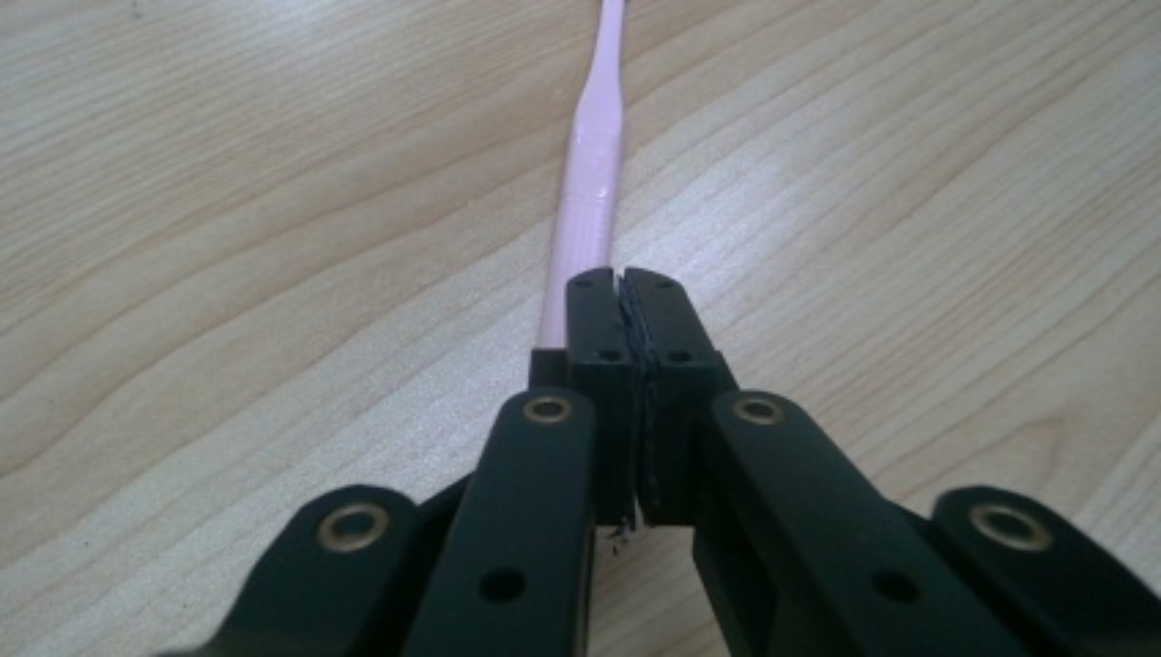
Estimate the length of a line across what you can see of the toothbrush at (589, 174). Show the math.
Physical span ≈ 1.3 cm
Edges: (564, 171), (618, 179)
Span in pixels = √((618 - 564)² + (179 - 171)²) = 55 px
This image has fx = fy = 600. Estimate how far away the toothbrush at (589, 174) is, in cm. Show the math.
Distance from the camera = focal length × physical span / span in pixels = 600 × 1.3 / 55 = 14.2 cm
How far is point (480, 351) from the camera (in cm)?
12.4
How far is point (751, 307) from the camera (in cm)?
13.2
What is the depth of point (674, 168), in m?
0.145
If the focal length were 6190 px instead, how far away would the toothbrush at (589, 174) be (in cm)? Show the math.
Distance from the camera = focal length × physical span / span in pixels = 6190 × 1.3 / 55 = 146.3 cm
